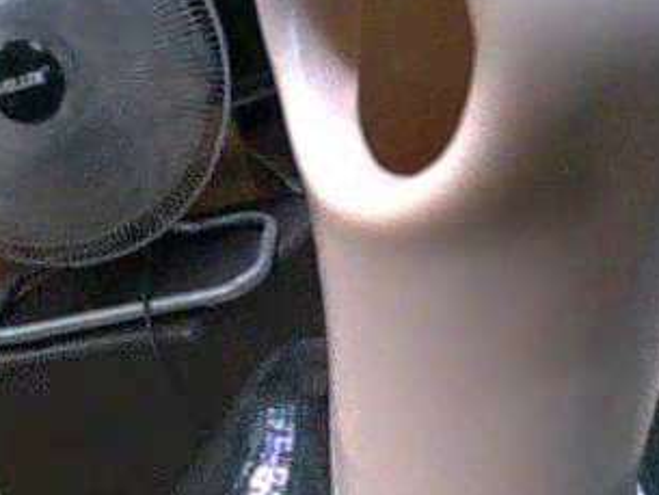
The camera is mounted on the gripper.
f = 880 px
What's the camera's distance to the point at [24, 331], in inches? 45.7
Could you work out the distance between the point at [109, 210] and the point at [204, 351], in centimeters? 21.3
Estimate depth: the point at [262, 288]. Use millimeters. 1174
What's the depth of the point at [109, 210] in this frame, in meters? 1.120
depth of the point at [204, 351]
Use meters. 1.129
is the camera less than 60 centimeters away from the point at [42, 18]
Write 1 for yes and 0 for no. 0
